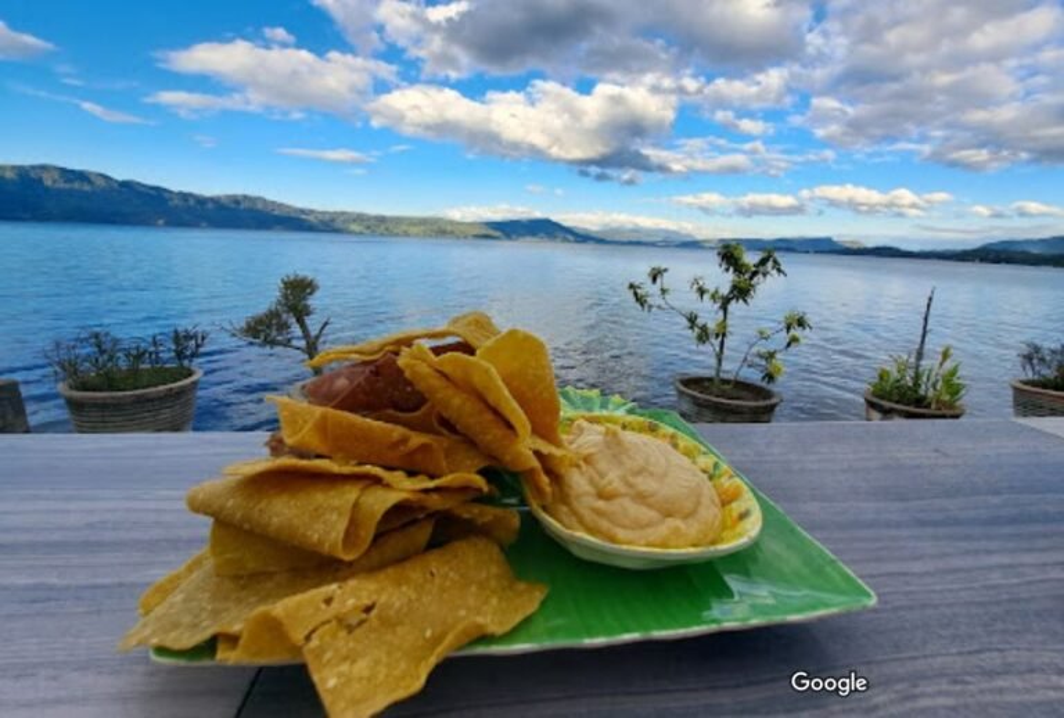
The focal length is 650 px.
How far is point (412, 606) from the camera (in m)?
0.25
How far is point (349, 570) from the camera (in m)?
0.26
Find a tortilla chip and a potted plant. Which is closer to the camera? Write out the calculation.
Tortilla chip: pixel (252, 593), depth ≈ 25.1 cm
Potted plant: pixel (718, 333), depth ≈ 166.3 cm
Compare the depths: 25.1 < 166.3
Closer to the camera: tortilla chip
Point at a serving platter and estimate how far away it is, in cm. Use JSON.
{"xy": [657, 595], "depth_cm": 28.7}
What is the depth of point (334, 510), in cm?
25.0
